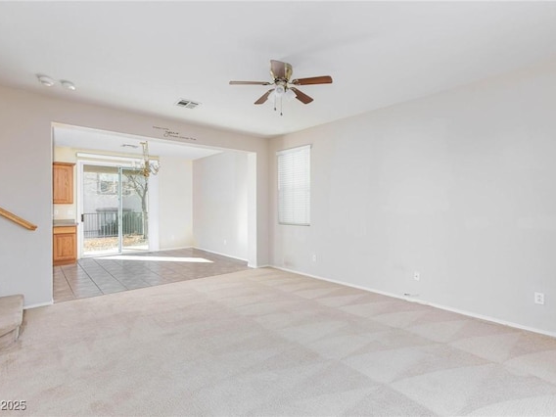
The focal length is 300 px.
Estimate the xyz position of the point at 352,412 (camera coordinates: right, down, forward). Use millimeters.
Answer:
(475, 1292, 1864)

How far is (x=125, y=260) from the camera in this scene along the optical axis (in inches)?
279

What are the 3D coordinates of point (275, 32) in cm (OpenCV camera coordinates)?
(-2, -146, 245)

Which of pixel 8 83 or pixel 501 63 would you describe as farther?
pixel 8 83

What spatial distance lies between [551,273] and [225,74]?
3.96 meters

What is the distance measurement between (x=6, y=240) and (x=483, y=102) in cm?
591

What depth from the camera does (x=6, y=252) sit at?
3.70 m

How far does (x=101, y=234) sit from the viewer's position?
817 centimetres

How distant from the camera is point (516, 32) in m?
2.44

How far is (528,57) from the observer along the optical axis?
2853 mm

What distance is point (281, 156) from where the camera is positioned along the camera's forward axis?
6160 millimetres

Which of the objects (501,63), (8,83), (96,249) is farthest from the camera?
(96,249)

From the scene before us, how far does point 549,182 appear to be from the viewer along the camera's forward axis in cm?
292

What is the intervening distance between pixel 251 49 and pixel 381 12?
3.75ft

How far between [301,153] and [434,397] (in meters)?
4.43

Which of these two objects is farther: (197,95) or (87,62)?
(197,95)

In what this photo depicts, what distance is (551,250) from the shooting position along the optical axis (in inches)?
115

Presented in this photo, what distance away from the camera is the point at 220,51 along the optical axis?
276 cm

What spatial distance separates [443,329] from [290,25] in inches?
130

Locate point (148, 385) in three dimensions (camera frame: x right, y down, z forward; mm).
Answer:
(-949, 1295, 2188)

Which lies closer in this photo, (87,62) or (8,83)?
(87,62)

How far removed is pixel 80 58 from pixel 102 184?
5.89 metres

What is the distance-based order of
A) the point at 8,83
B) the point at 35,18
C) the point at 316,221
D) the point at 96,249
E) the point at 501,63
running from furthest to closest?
the point at 96,249 > the point at 316,221 > the point at 8,83 > the point at 501,63 > the point at 35,18
